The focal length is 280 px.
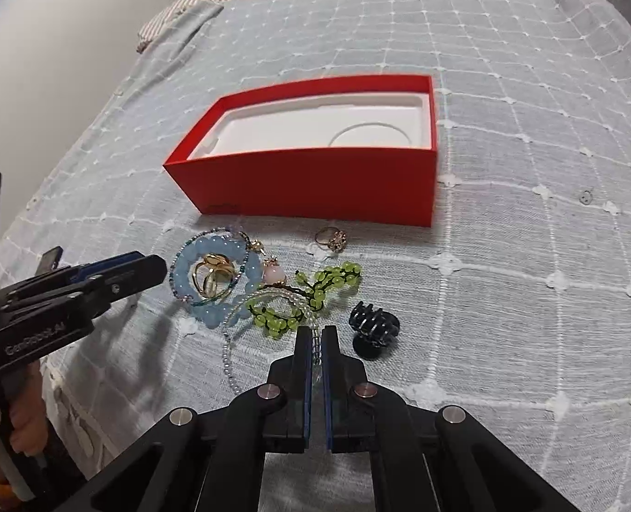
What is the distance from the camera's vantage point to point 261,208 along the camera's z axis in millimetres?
197

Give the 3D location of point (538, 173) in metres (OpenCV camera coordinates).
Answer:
(0.173, -0.066, 0.164)

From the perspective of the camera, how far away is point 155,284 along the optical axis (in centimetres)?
16.0

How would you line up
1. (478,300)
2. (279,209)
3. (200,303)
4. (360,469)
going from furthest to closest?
(279,209), (200,303), (478,300), (360,469)

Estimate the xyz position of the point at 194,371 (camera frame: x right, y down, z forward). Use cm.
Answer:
(-7.3, 6.9, 15.0)

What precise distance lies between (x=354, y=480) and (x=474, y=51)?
1.741ft

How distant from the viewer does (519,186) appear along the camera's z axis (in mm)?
162

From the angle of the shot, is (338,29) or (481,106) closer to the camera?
(481,106)

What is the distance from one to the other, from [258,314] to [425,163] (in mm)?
120

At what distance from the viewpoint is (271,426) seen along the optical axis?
67 mm

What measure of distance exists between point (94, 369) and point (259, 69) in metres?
0.472

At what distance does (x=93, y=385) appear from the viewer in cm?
15.7

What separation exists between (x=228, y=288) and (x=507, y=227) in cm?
18.2

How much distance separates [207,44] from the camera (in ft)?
2.113

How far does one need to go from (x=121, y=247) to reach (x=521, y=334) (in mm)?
327

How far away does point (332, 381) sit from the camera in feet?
0.280

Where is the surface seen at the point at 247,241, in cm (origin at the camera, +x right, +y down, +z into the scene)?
(-4.6, -1.0, 19.0)

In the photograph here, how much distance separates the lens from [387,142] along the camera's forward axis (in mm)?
159

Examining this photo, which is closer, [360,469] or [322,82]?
[360,469]

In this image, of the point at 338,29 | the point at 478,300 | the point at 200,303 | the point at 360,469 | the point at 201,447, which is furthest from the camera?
the point at 338,29

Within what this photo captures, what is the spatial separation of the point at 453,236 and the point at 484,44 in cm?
44.9

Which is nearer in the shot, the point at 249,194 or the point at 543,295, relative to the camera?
the point at 543,295

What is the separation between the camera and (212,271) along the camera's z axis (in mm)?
180
